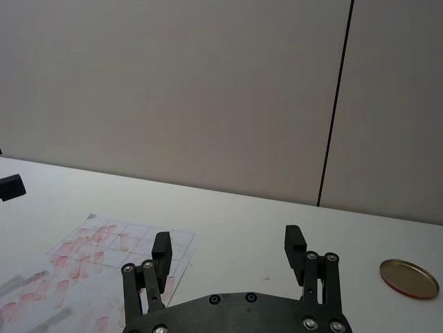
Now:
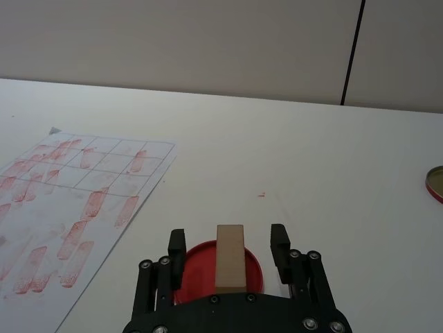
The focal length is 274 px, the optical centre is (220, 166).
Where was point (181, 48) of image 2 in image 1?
[198, 156]
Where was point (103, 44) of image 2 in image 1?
[133, 146]
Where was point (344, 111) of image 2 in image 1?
[320, 212]
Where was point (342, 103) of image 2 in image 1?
[318, 204]
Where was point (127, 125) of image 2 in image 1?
[152, 214]
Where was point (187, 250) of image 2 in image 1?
hidden
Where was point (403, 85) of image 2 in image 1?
[359, 197]
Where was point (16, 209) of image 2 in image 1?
[74, 284]
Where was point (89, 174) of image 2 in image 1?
[129, 256]
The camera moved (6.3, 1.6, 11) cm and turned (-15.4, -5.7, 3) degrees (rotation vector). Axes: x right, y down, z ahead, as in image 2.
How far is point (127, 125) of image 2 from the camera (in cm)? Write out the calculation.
Match in image 1: (152, 214)
Lens distortion: small
With the camera's turn undone = (152, 214) rotated by (15.4, 5.7, -3) degrees = (182, 142)
Parallax in x = 182 - 127 = 55 px
Pixels from centre = 182 - 220 = -38 px
Depth = (focal length * move right - pixels from centre * move ahead) / parallax = (274 * 6.3 - (-38) * 11) / 55 = (1726.2 - (-418)) / 55 = 2144.2 / 55 = 39.0 cm
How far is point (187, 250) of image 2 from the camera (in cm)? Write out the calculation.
Match in image 1: hidden, so can't triangulate
Estimated depth ≈ 22.6 cm
